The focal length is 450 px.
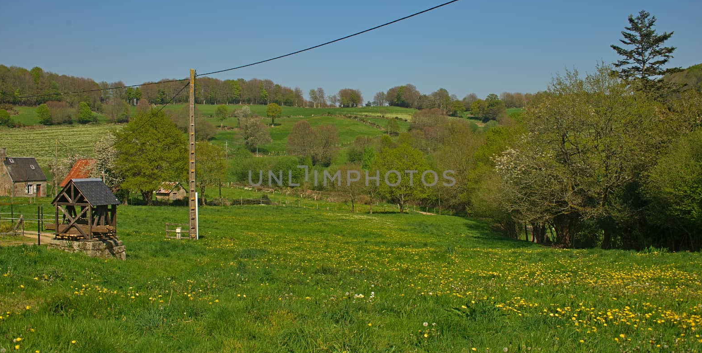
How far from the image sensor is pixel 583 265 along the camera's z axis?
16.4 meters

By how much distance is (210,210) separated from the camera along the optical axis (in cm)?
5148

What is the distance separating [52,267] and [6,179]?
66.9 metres

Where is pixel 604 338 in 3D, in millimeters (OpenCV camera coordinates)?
(3489, 2227, 6204)

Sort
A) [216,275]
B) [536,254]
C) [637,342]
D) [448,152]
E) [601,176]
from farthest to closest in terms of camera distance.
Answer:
1. [448,152]
2. [601,176]
3. [536,254]
4. [216,275]
5. [637,342]

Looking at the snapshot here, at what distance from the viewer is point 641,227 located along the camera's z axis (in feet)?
94.2

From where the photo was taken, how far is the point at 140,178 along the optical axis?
55868 mm

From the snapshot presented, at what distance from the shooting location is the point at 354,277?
521 inches

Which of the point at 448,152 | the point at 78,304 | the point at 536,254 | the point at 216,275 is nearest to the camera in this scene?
the point at 78,304

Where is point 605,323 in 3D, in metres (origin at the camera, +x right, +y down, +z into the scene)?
(3.83, 2.23, 6.81)

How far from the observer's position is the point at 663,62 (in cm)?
4594

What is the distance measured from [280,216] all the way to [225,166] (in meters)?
23.0

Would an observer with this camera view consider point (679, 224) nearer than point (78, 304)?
No

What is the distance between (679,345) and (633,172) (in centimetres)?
2589

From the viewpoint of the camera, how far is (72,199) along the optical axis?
1670cm

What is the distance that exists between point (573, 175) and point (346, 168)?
2000 inches

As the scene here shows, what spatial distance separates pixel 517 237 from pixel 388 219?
14.6 m

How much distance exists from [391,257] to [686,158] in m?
16.1

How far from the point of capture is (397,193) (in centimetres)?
6495

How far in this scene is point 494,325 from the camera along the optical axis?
6842mm

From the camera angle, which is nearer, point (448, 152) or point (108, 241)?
point (108, 241)

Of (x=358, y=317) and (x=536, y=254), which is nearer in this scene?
(x=358, y=317)

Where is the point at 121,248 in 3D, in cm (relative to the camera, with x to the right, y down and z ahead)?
(-842, 264, 1652)
